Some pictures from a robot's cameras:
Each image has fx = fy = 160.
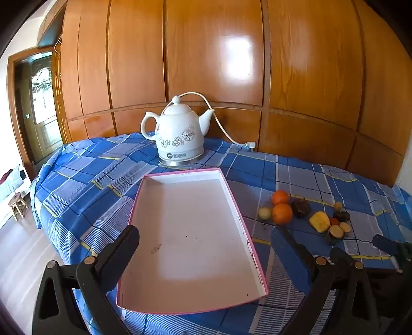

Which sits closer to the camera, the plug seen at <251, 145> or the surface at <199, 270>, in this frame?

The surface at <199, 270>

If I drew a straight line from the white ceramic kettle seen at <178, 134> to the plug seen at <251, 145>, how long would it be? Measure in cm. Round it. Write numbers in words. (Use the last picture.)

Twenty-seven centimetres

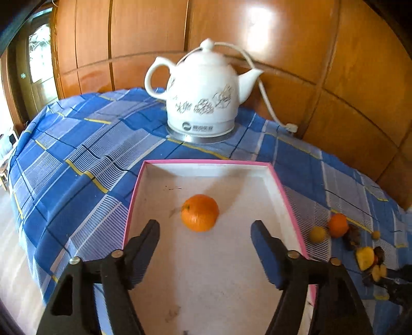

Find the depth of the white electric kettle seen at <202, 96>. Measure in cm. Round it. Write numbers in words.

Twenty-four centimetres

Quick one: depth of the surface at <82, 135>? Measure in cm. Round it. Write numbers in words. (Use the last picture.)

Thirty centimetres

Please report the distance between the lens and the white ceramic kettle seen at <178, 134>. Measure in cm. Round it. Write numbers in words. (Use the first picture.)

Forty-two centimetres

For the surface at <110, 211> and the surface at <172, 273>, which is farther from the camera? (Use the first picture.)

The surface at <110, 211>

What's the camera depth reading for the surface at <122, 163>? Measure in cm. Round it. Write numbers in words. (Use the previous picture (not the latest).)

Forty-six centimetres

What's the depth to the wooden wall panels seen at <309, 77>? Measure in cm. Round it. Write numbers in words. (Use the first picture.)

Thirty-five centimetres

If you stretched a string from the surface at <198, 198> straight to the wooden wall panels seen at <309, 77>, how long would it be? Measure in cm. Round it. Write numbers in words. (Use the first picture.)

Fifty-two centimetres

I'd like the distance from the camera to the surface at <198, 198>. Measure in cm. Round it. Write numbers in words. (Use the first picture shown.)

Thirty-three centimetres

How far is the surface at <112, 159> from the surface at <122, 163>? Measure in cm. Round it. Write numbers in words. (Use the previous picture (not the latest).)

Twelve centimetres

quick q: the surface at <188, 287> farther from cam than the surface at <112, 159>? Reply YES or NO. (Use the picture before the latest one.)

NO

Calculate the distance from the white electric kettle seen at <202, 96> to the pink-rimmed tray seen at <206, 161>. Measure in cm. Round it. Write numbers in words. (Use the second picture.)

Eleven centimetres

